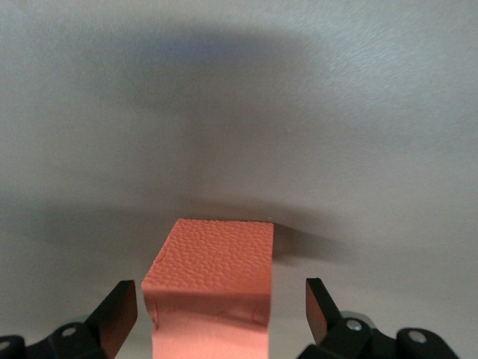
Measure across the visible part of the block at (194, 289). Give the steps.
Actual size ≈ 5.7 cm
Opposite edges: (142, 288), (270, 292)
Size in the image = √((270 - 142)² + (292 - 288)²) = 128 px
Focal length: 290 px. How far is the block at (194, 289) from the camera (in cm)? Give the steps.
Distance = focal length × actual size / size in the image = 290 × 5.7 / 128 = 12.9 cm
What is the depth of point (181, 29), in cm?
14.1
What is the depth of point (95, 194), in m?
0.180
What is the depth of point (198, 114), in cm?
15.6
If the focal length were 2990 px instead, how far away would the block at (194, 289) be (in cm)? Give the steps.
Distance = focal length × actual size / size in the image = 2990 × 5.7 / 128 = 133.1 cm
